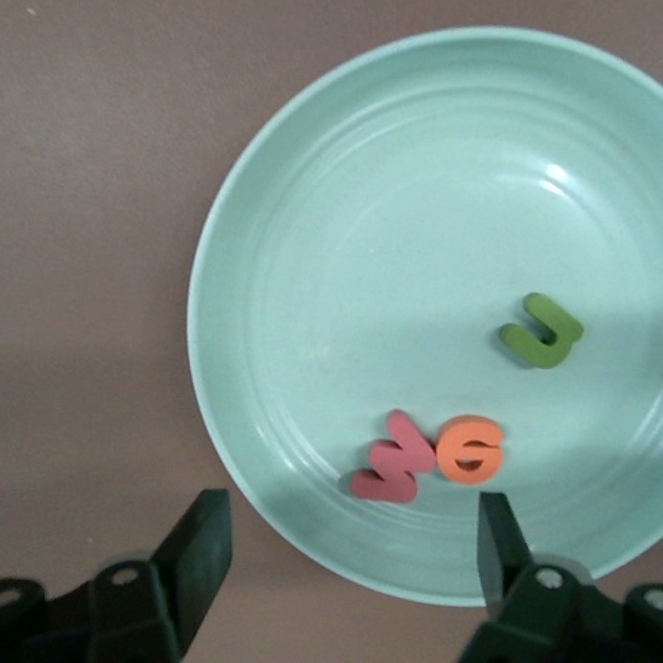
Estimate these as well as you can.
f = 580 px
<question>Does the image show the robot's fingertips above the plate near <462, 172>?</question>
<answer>no</answer>
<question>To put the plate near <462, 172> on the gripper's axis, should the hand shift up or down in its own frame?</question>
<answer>up</answer>
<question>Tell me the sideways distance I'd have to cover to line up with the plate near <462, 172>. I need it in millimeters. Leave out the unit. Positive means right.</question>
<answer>35</answer>
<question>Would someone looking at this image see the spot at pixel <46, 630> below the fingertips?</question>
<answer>yes</answer>
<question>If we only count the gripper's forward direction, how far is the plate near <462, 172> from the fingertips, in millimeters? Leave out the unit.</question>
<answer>53</answer>
